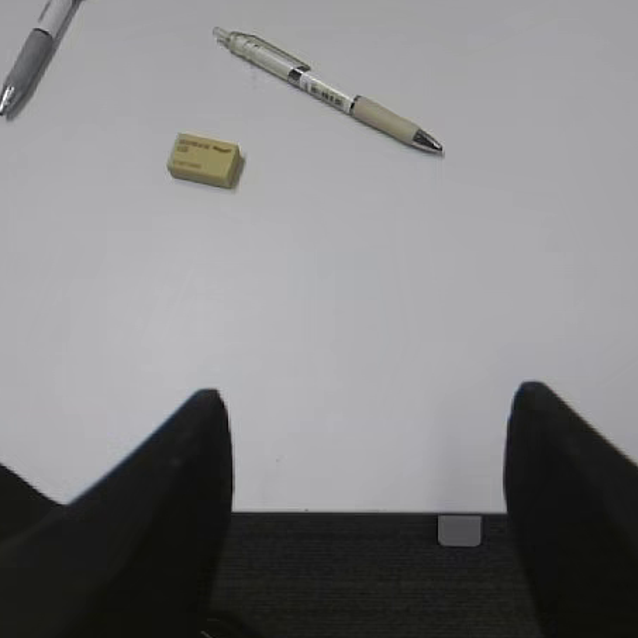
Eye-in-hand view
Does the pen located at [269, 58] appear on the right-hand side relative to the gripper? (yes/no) no
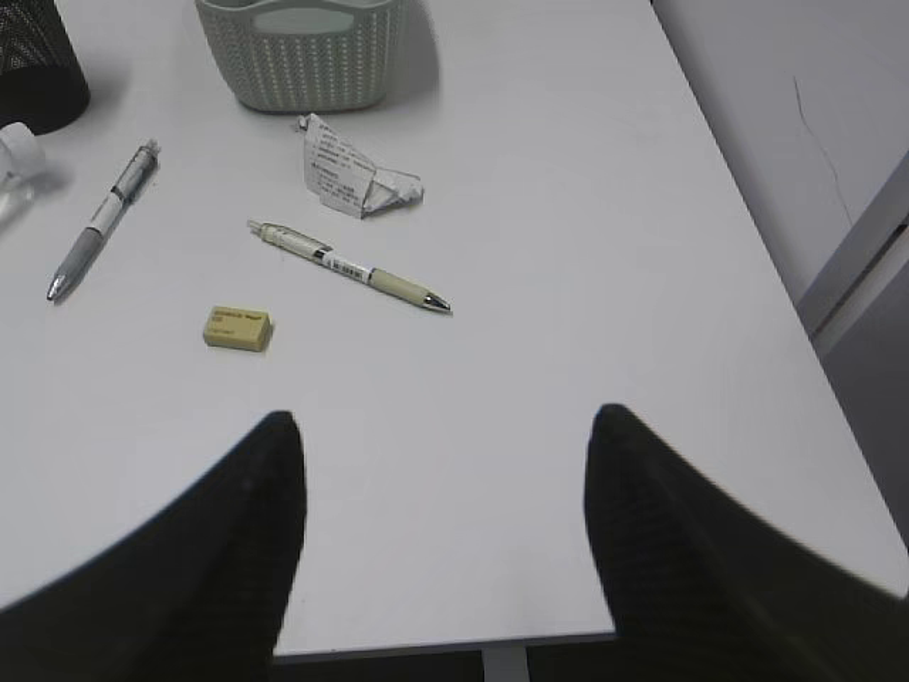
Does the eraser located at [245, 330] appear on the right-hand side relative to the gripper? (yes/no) no
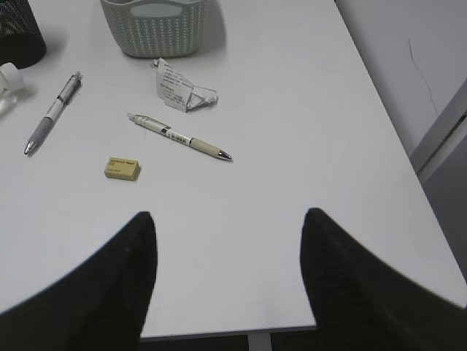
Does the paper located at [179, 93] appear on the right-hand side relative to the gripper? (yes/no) no
